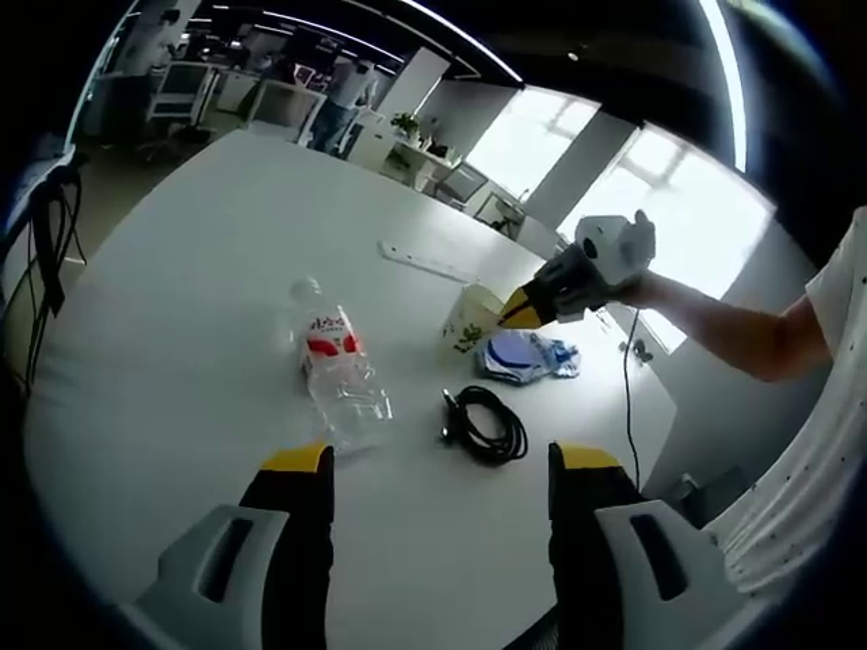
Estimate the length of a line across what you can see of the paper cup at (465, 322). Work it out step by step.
True size: about 5.4 cm
Edges: (449, 314), (489, 334)
Apparent size = sqrt((489 - 449)^2 + (334 - 314)^2) = 45 px
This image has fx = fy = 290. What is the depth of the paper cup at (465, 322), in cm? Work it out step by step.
Depth = focal length * true size / apparent size = 290 * 5.4 / 45 = 34.8 cm
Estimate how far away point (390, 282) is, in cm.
44.2
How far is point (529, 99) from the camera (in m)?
3.276
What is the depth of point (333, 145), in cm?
227.0
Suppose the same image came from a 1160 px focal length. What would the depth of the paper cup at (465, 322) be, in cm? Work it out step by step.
Depth = focal length * true size / apparent size = 1160 * 5.4 / 45 = 139.2 cm
